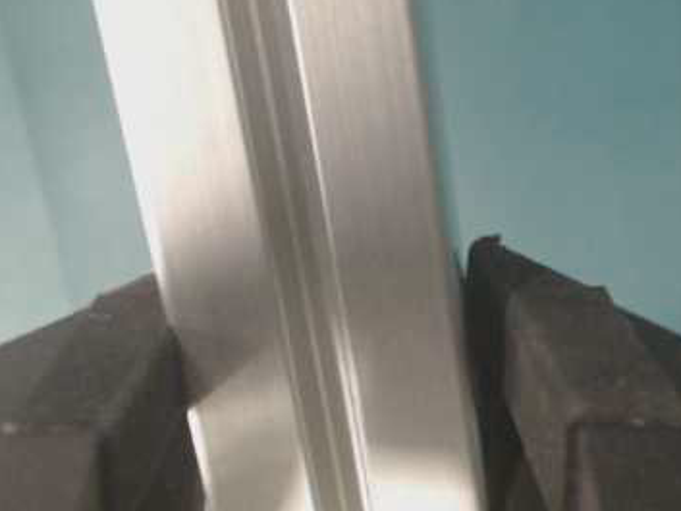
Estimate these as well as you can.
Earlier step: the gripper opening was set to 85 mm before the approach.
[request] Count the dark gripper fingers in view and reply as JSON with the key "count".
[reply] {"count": 2}
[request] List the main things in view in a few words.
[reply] Silvery metal bar, dark gripper fingers, blue-green surface
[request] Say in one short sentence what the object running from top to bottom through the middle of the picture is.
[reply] It is a shiny silver metal bar with a groove running along its length.
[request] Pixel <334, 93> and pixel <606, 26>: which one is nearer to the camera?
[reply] Pixel <334, 93>.
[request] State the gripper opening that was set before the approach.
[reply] 85 mm
